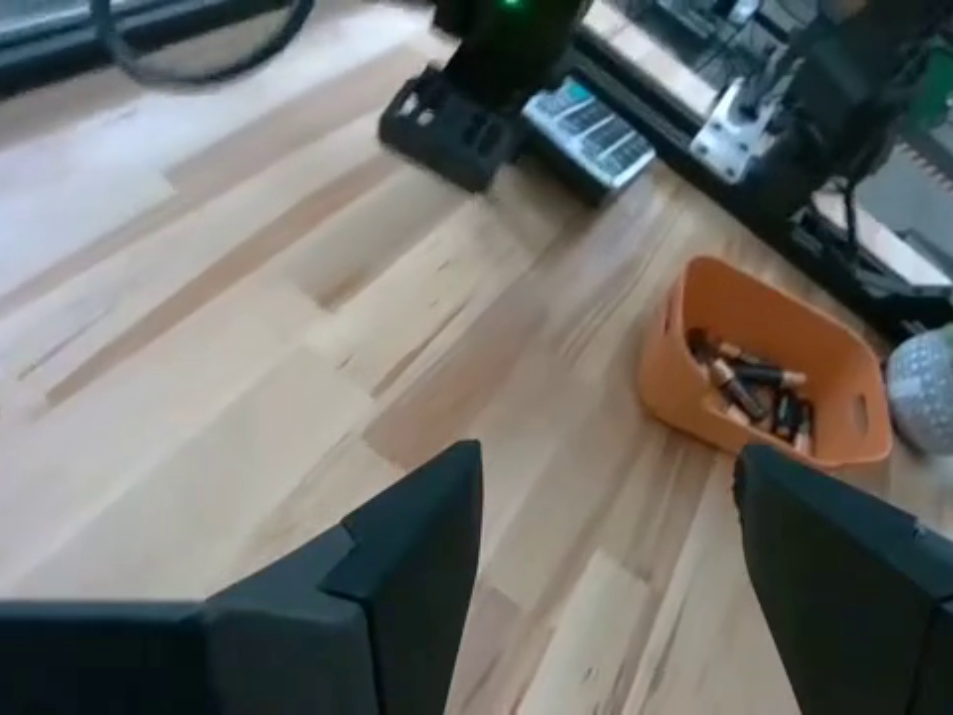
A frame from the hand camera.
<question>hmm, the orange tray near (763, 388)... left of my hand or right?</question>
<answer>Pretty sure it's right.</answer>
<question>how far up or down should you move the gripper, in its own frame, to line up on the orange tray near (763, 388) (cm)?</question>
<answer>You'd move 11.0 centimetres down.</answer>
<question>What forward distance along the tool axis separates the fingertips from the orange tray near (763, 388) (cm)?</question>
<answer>Looks like 30.9 centimetres.</answer>
